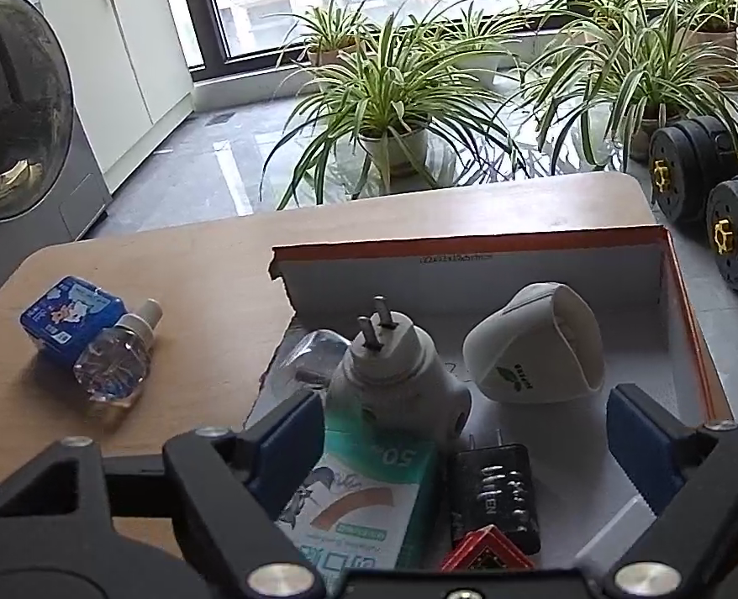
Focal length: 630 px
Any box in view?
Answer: Yes
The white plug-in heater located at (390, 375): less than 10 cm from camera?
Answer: No
